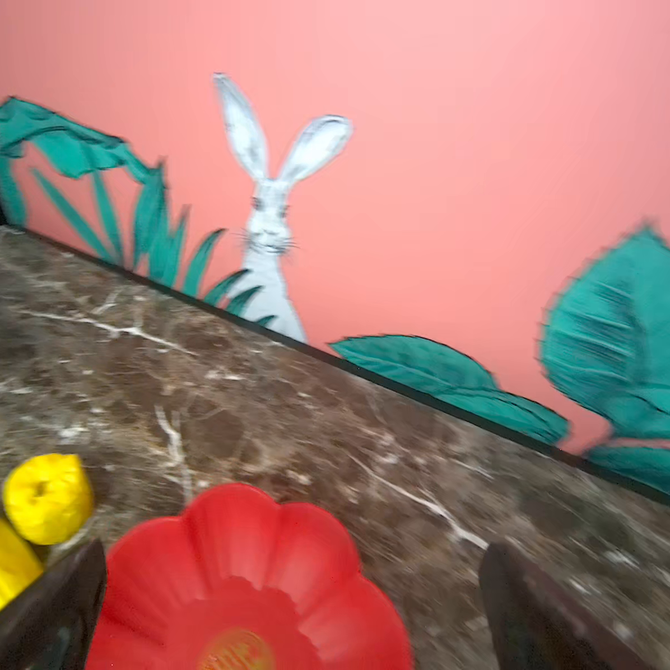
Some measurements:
Query: The bumpy yellow fruit @ (45,489) sits toward which compass direction, west or east, if this photo was taken with the camera level and looking south?
Result: east
Query: Suppose a robot must pull the bumpy yellow fruit @ (45,489), not push it, so it lines up with the image centre. Which side of the bumpy yellow fruit @ (45,489) should the gripper hold, right or left?
Result: right
